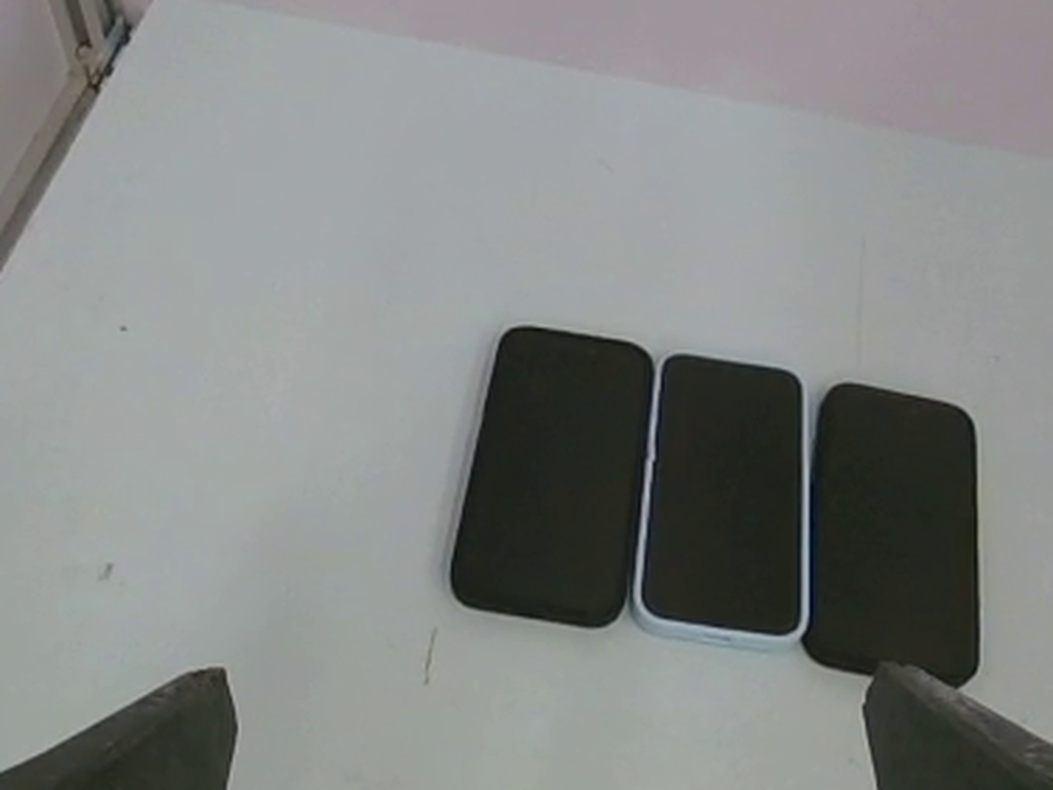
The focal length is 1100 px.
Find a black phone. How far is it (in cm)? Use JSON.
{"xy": [897, 556], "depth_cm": 49.0}
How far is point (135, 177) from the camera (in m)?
0.567
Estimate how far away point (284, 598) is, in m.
0.459
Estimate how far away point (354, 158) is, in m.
0.589
